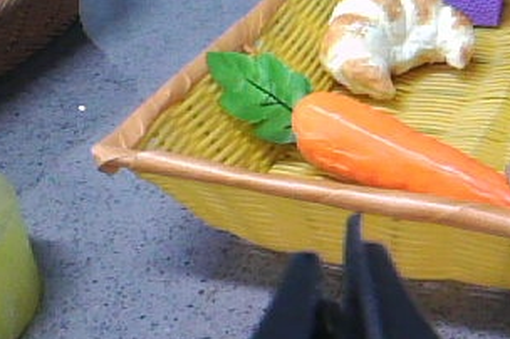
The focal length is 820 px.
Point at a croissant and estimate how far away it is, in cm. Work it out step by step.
Location: (386, 31)
Endpoints: (324, 36), (472, 52)
Span in the image = sqrt((472 - 324)^2 + (52 - 36)^2) = 149 px
True span ≈ 9.5 cm
Depth = focal length * true span / span in the image = 820 * 9.5 / 149 = 52.3 cm
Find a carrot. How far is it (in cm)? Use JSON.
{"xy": [353, 140], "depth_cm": 40.9}
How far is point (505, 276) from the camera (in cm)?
34.5
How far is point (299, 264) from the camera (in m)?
0.11
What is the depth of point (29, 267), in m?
0.38
